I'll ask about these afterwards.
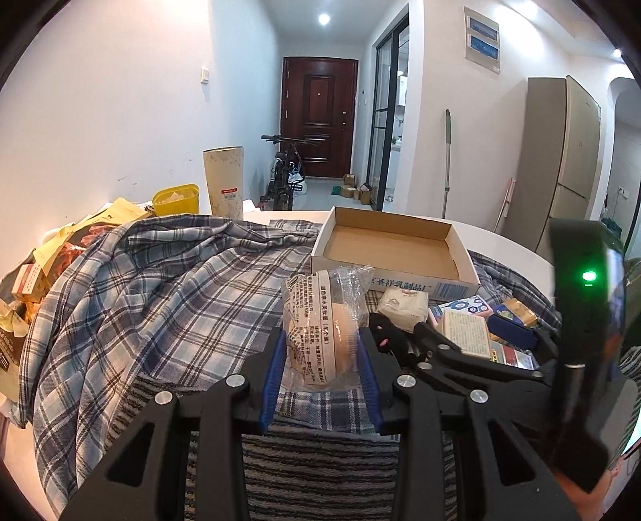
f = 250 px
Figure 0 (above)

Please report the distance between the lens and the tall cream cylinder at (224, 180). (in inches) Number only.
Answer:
16.6
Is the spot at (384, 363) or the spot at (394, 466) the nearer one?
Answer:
spot at (384, 363)
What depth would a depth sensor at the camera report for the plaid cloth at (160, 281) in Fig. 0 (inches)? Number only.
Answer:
11.6
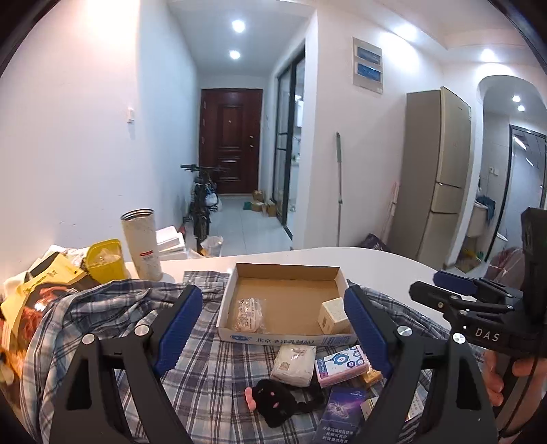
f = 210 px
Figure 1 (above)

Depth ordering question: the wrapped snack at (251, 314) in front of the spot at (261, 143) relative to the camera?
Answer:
yes
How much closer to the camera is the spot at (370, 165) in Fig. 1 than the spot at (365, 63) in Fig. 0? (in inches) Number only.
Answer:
38.6
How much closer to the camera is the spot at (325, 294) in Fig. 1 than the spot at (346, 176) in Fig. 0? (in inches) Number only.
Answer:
116.2
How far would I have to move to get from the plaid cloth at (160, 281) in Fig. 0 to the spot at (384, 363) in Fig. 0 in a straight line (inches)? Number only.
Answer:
12.8
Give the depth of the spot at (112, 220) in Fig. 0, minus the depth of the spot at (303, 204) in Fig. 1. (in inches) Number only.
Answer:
-54.6
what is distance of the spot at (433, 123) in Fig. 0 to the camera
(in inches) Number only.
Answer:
49.4
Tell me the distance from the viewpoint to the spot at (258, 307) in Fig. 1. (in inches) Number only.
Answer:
13.0
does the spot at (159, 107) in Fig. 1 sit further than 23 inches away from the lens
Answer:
yes
